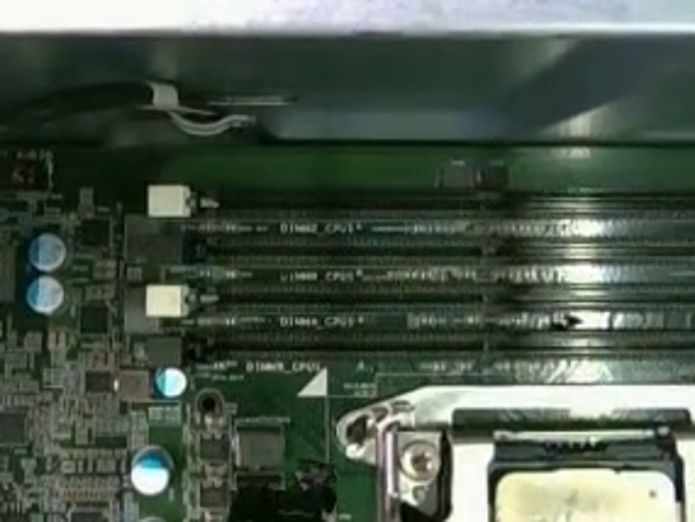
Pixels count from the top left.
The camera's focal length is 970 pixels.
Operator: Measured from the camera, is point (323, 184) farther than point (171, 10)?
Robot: Yes.
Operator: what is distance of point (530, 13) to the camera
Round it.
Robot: 7 centimetres.
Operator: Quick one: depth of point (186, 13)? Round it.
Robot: 7 centimetres.
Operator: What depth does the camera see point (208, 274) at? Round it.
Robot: 21 centimetres.
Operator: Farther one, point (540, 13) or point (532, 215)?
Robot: Point (532, 215).
